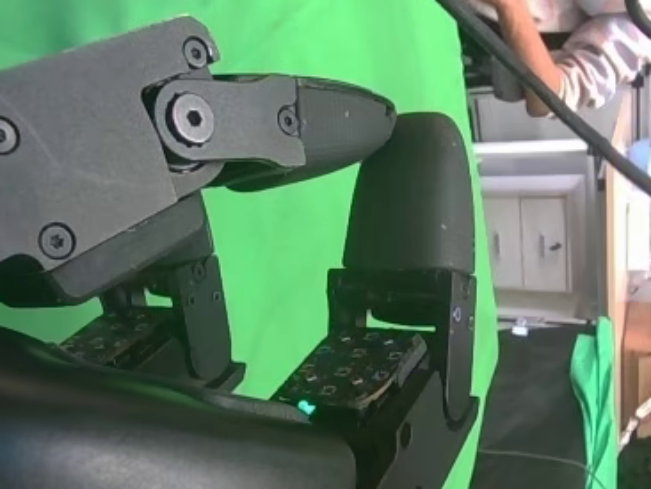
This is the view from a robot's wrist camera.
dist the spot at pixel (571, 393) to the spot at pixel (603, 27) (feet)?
2.2 feet.
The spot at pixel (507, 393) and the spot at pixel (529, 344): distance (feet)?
0.5 feet.
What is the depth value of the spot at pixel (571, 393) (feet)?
4.1 feet.
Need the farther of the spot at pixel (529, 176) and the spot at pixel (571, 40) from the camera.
The spot at pixel (529, 176).
